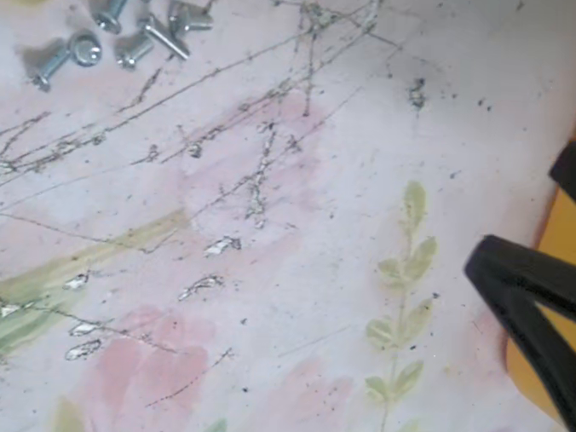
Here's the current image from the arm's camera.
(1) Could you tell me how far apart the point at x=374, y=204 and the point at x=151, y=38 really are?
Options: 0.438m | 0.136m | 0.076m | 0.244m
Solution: 0.136m
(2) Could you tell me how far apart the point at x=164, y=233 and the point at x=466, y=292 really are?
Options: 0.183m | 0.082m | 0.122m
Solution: 0.183m
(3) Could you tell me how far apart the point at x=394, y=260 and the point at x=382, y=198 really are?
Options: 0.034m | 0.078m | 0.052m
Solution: 0.034m
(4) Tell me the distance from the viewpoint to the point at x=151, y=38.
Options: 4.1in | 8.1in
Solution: 8.1in
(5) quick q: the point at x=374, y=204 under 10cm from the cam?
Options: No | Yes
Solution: No
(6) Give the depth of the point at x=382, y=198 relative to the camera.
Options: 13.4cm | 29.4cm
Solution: 29.4cm
